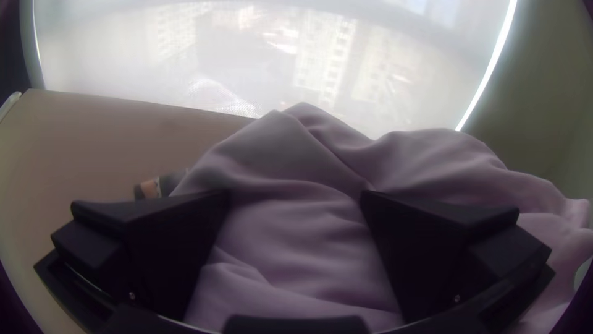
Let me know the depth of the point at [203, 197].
Approx. 3.0 in.

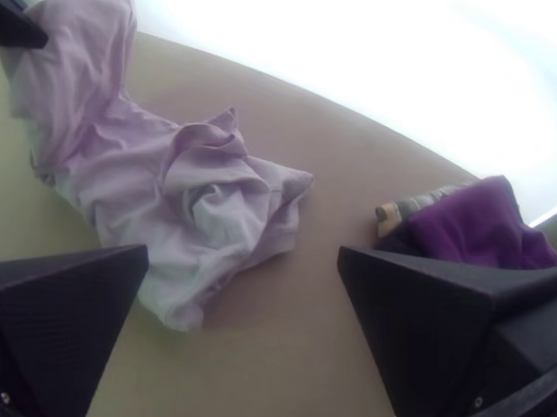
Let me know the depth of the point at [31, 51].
Approx. 6.3 in.

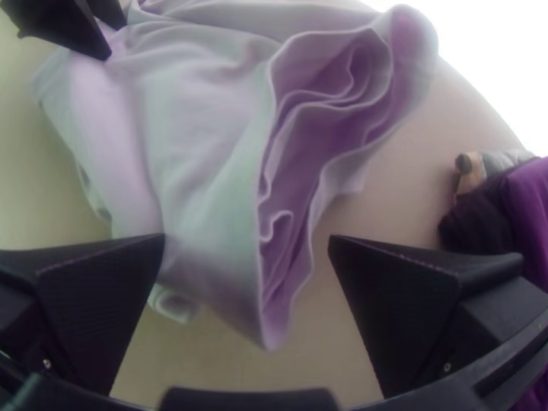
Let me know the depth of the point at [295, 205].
Approx. 4.5 in.

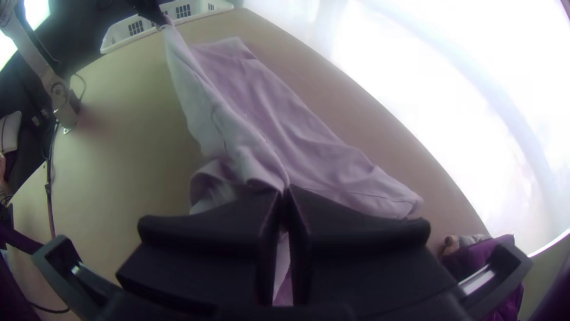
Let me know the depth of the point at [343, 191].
Approx. 9.4 in.

